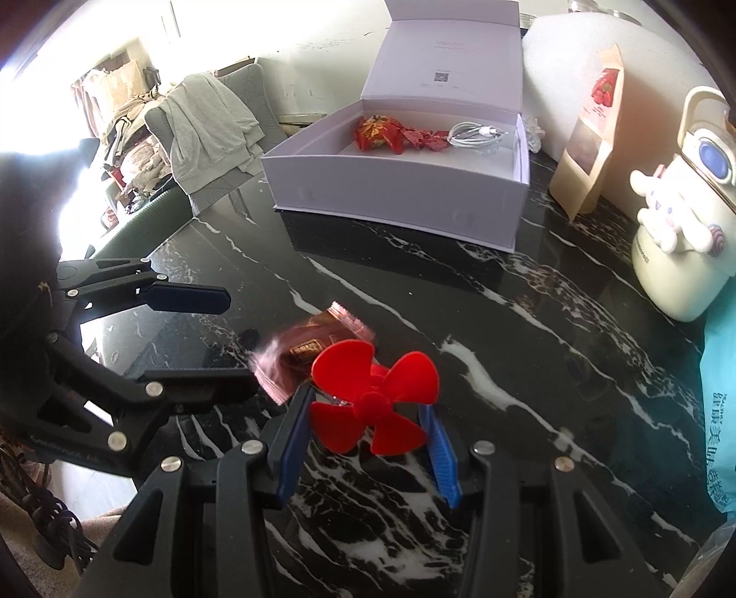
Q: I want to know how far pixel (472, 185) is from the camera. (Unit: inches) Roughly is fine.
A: Pixel (472, 185) lies at roughly 6 in from the camera.
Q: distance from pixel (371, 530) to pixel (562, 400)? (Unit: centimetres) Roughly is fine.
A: The straight-line distance between pixel (371, 530) and pixel (562, 400) is 12 cm.
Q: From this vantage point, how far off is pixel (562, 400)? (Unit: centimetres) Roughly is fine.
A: Looking through the camera, pixel (562, 400) is about 12 cm away.
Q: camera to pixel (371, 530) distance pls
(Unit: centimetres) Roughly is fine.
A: Relative to the camera, pixel (371, 530) sits at a depth of 10 cm.
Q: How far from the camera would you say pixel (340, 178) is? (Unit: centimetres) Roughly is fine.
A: Pixel (340, 178) sits 20 cm from the camera.
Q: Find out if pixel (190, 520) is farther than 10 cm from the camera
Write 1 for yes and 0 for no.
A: 0
